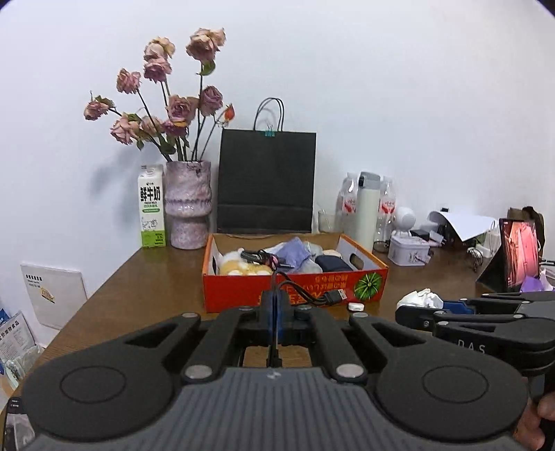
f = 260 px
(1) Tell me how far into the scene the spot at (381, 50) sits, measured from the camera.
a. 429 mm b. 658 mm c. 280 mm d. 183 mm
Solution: b
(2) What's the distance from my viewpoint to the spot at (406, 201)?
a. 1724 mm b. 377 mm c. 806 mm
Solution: c
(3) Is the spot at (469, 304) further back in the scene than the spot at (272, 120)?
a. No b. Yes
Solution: a
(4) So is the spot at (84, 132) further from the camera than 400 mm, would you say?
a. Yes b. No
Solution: a
